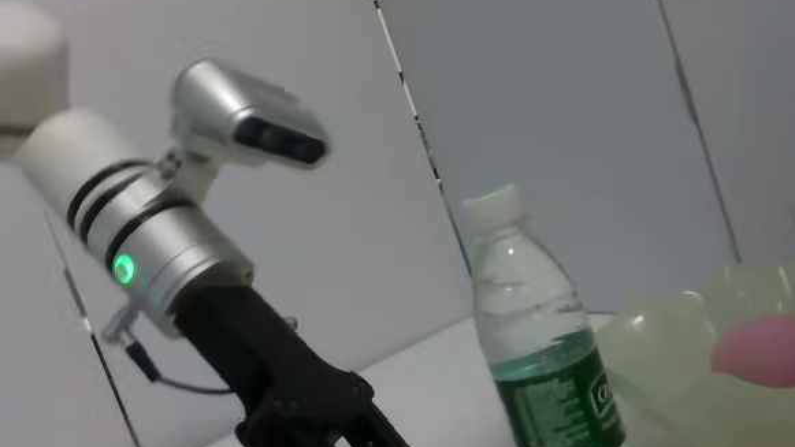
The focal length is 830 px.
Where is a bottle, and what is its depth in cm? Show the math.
Pixel: (537, 339)
Edges: (491, 371), (593, 336)
Apparent size = √((593 - 491)² + (371 - 336)²) = 108 px
Real size ≈ 5.7 cm
Depth = focal length · real size / apparent size = 830 · 5.7 / 108 = 43.8 cm
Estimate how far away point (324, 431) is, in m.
0.411
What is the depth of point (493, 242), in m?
0.433
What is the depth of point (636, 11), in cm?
63.9
